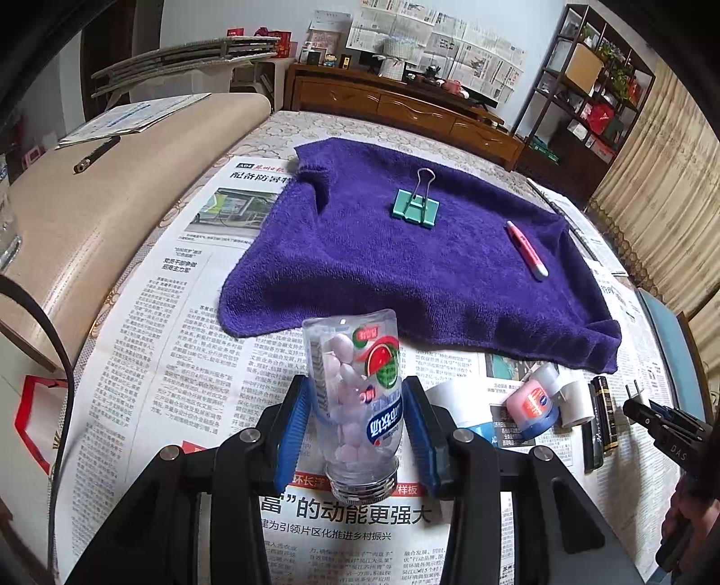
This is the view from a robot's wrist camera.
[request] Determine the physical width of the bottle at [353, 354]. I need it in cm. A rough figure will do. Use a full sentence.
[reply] To fit around the bottle at [353, 354], the fingers should spread 3 cm.
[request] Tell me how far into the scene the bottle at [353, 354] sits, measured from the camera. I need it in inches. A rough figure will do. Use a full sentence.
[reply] Looking through the camera, the bottle at [353, 354] is about 4 in away.
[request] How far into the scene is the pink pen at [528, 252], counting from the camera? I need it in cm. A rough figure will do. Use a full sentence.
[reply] The pink pen at [528, 252] lies at roughly 25 cm from the camera.
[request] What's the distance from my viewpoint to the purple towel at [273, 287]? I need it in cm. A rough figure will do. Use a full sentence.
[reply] The purple towel at [273, 287] is at a depth of 15 cm.
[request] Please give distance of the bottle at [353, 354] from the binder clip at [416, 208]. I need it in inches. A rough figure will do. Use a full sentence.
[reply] Measured point to point, the bottle at [353, 354] and the binder clip at [416, 208] are 8 in apart.
